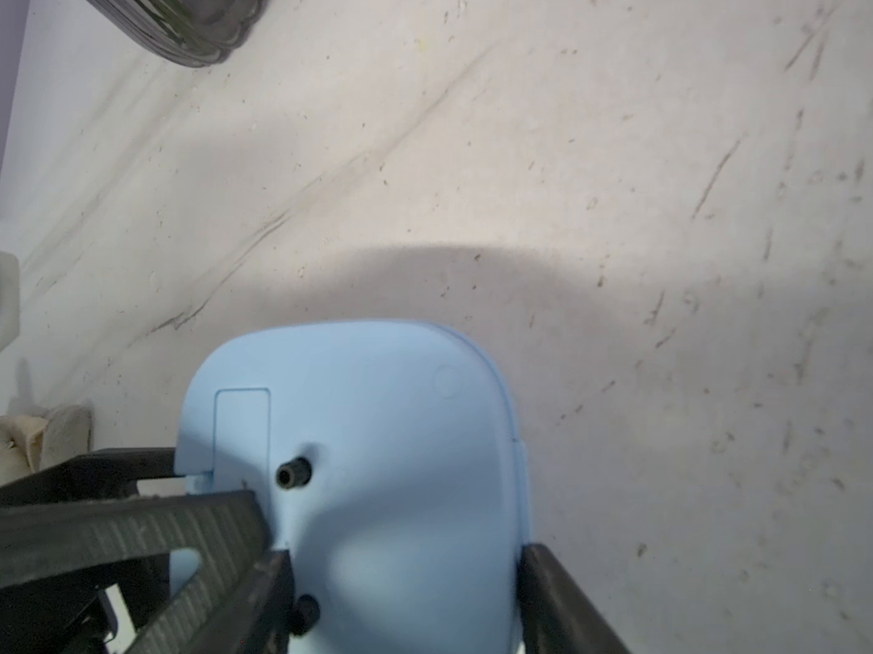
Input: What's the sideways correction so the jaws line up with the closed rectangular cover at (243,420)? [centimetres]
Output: Left 4 centimetres.
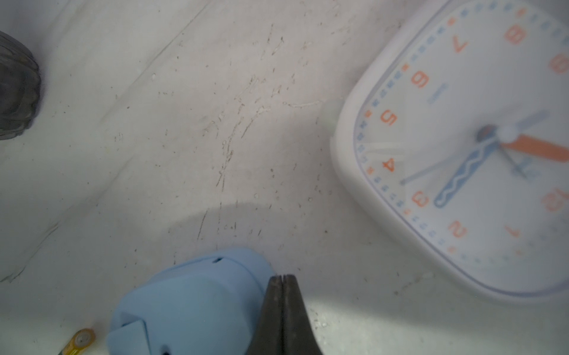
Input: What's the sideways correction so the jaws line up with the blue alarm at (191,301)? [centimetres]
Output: Left 4 centimetres.
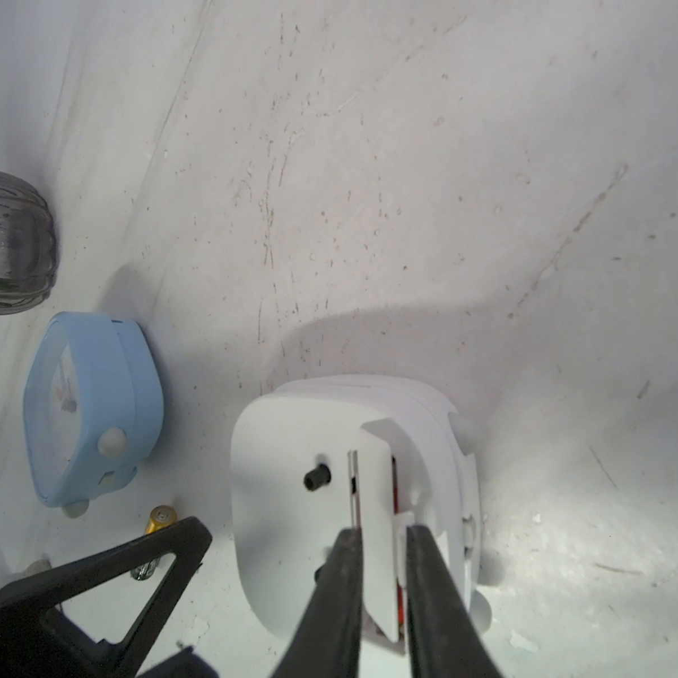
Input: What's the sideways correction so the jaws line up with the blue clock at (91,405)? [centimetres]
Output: Left 15 centimetres.
